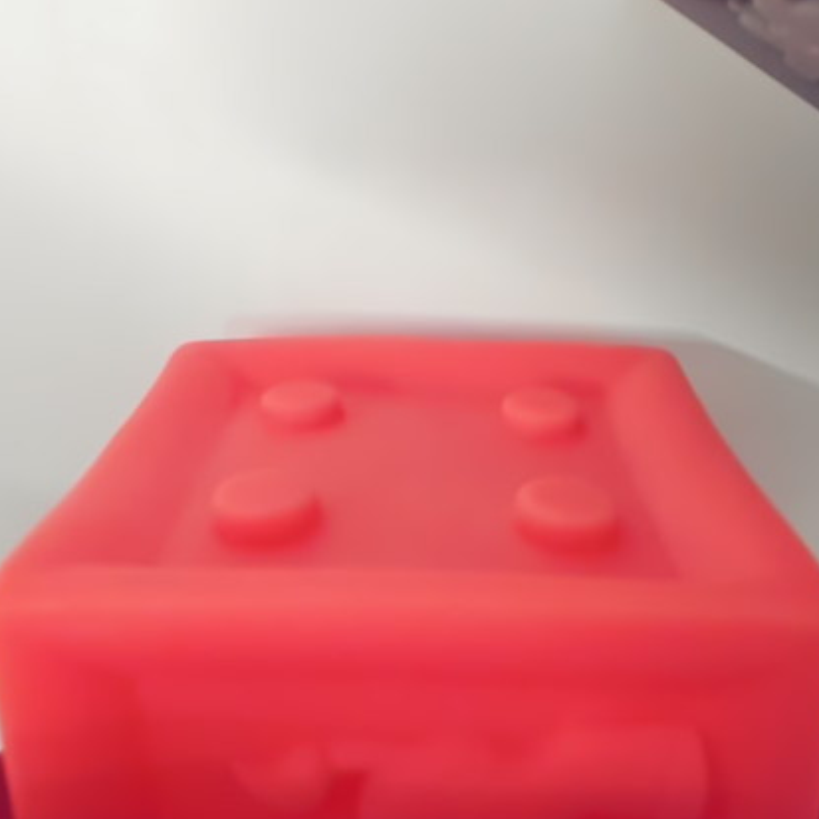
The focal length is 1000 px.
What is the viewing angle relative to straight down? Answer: 19°
